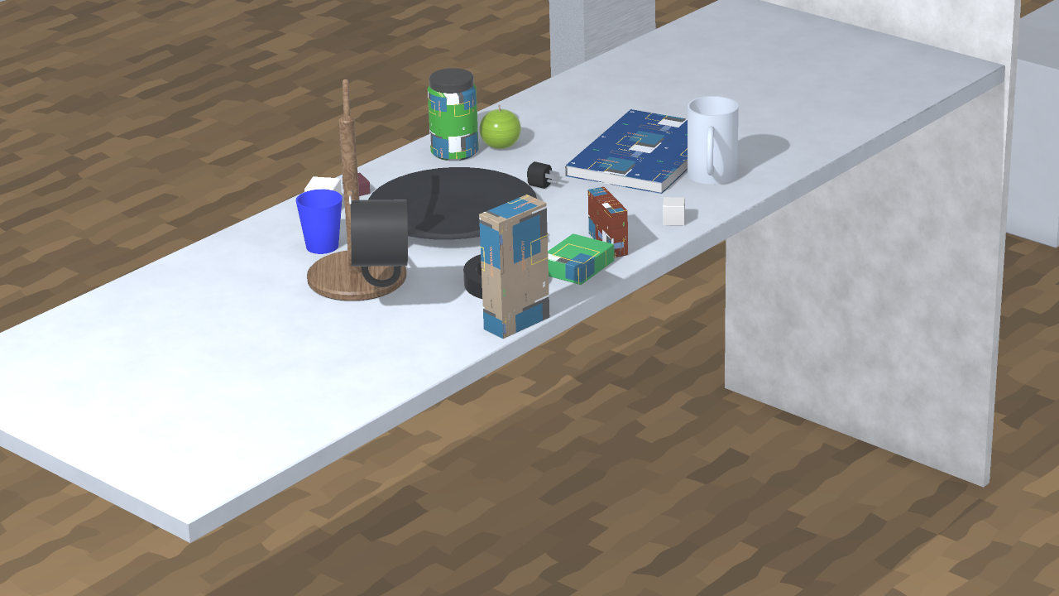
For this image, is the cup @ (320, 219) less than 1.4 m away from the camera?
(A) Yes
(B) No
B
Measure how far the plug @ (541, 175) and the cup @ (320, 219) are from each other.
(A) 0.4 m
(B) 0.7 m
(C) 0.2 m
A
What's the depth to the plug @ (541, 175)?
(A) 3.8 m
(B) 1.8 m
A
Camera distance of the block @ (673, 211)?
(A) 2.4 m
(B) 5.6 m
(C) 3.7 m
C
